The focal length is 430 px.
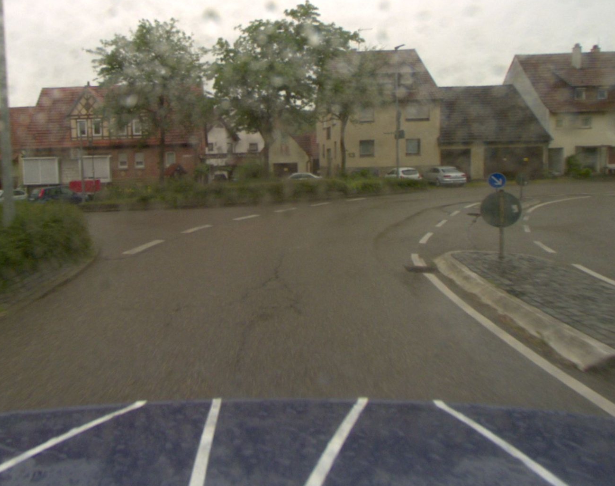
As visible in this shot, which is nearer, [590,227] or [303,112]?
[590,227]

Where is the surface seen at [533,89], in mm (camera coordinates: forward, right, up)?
(40518, 18744, 13365)

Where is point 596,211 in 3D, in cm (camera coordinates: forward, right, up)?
(1950, 1080, 142)

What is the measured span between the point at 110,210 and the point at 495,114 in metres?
33.6

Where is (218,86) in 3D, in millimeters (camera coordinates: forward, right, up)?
(21169, -4687, 8088)

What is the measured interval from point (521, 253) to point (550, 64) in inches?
1523

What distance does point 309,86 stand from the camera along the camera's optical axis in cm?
2278

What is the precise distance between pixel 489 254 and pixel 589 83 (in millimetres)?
37720

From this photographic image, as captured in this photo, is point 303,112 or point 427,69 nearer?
point 303,112

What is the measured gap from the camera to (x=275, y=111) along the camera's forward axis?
1042 inches

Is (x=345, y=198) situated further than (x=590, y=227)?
Yes

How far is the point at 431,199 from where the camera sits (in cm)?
2268

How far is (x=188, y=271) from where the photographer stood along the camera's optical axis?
731 centimetres

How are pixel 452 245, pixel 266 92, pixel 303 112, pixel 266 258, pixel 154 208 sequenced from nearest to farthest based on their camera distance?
1. pixel 266 258
2. pixel 452 245
3. pixel 154 208
4. pixel 266 92
5. pixel 303 112

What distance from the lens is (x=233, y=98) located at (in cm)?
2159

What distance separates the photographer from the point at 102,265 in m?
7.50

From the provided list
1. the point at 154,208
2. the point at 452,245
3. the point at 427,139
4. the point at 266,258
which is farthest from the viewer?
the point at 427,139

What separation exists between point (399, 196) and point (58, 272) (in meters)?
20.7

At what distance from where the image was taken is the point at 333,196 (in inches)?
889

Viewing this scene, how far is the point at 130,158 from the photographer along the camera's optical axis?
112 ft

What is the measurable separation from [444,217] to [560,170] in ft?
96.5

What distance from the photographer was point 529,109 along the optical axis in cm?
4057

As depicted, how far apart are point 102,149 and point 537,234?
32090 millimetres
